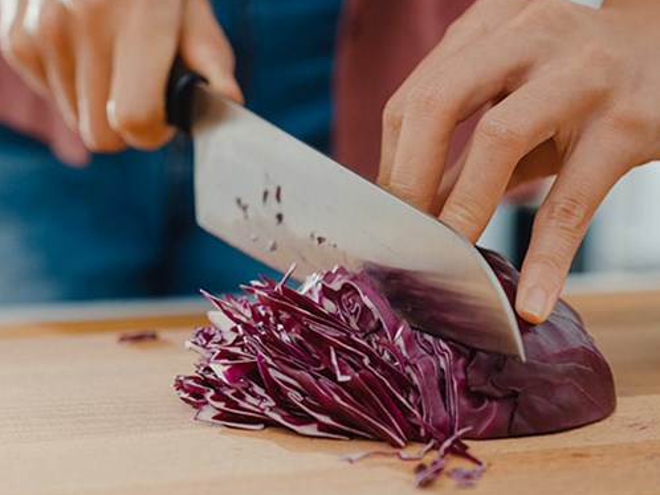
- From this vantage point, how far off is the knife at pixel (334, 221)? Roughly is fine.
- About 79 centimetres from the camera.
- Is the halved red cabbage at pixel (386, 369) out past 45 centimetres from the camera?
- yes
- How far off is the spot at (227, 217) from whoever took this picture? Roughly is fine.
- Around 87 centimetres.
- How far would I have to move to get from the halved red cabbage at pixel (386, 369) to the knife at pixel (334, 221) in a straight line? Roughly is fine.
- My estimate is 7 centimetres.
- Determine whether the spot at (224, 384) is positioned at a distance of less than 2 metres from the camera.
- yes
